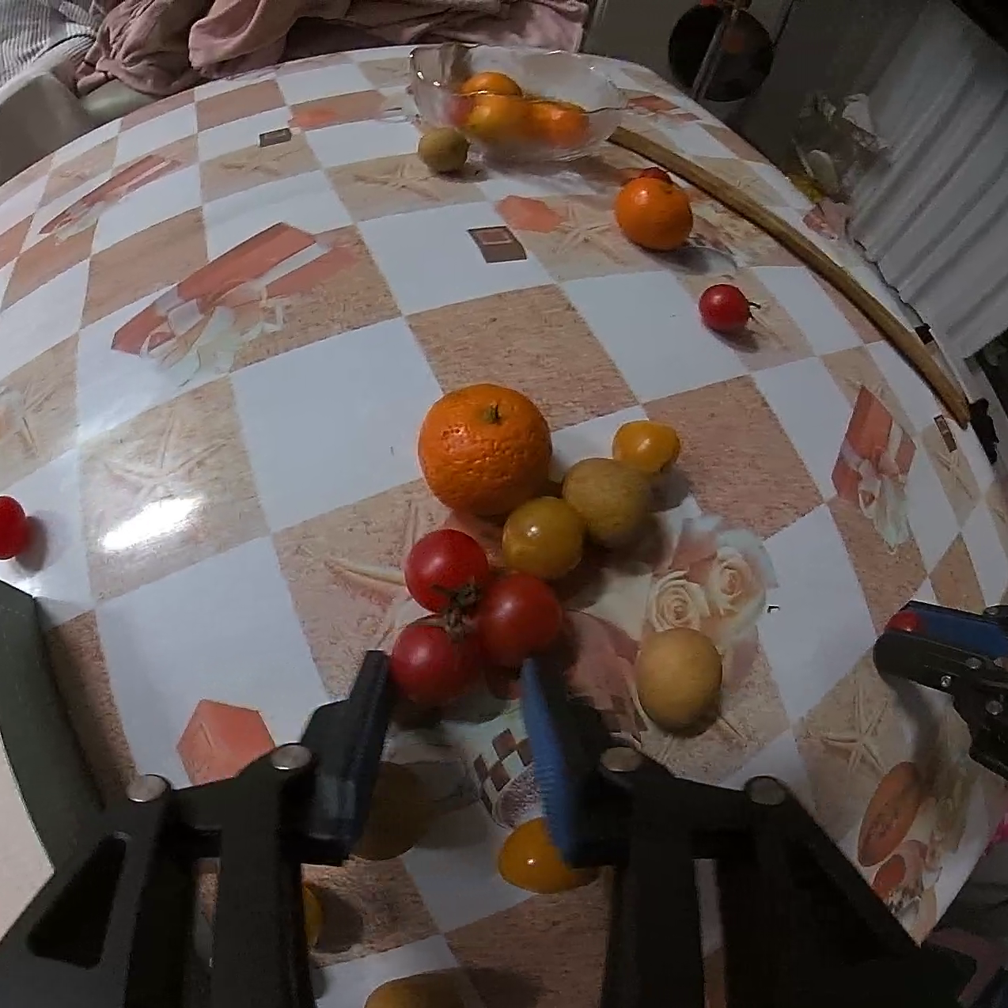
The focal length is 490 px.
how wide the red tomato @ (x=445, y=566) is? Tell me briefly. The red tomato @ (x=445, y=566): about 0.021 m.
What distance separates the red tomato @ (x=445, y=566) from the camera? Tell me briefly. The red tomato @ (x=445, y=566) sits about 0.117 m away.
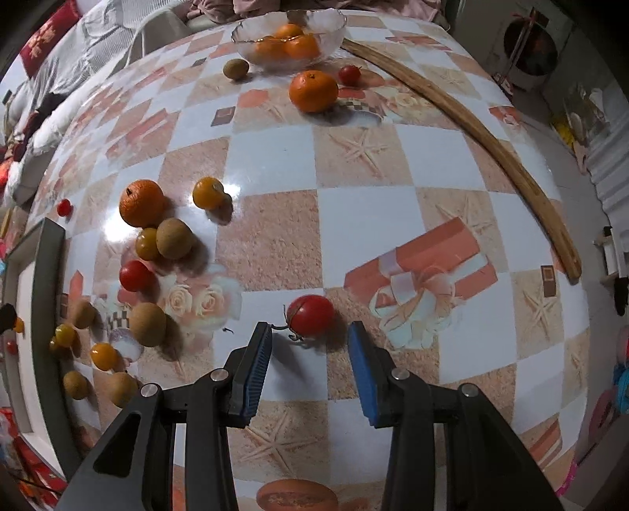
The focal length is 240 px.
What distance separates the orange @ (x=313, y=91) from the camera? Tell me briefly. The orange @ (x=313, y=91) sits about 0.143 m away.
